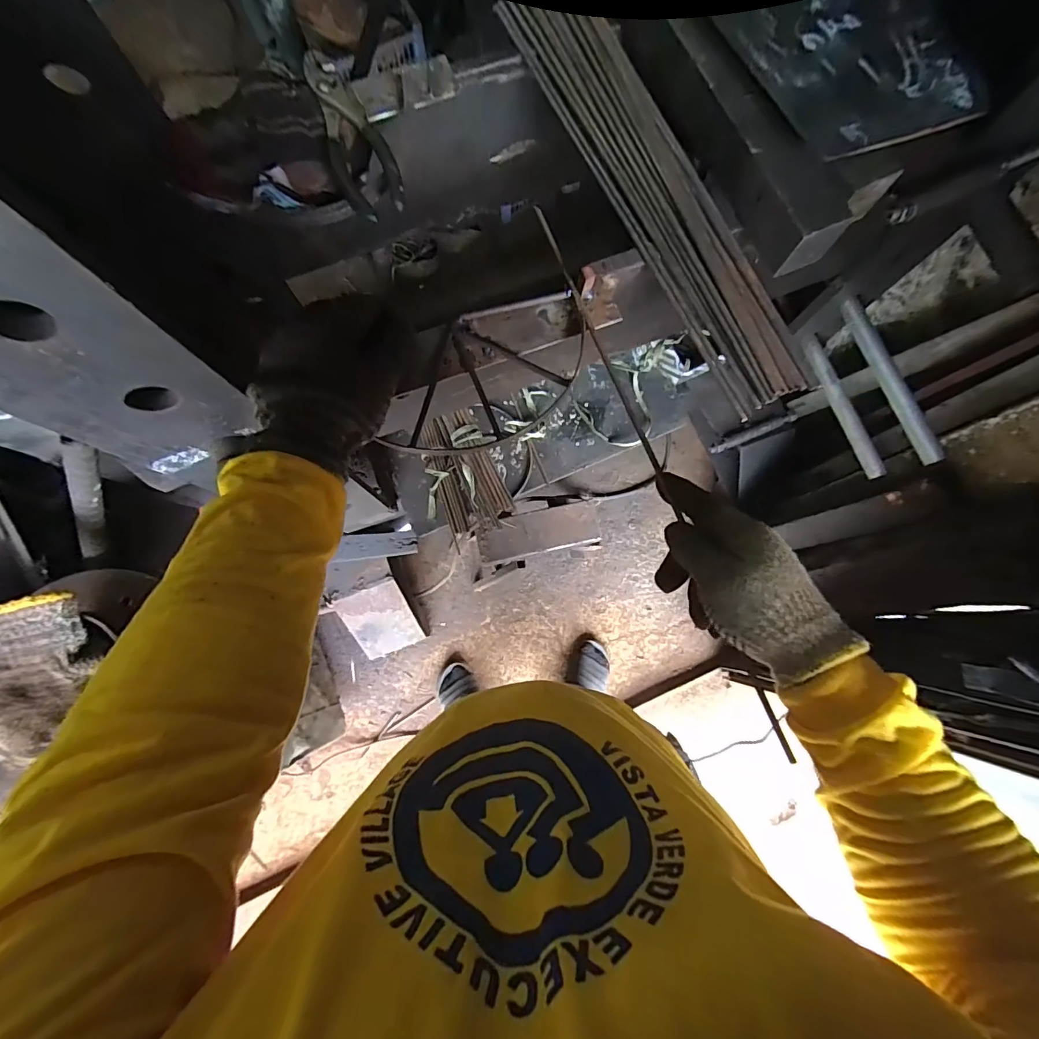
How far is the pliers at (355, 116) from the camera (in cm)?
42.9
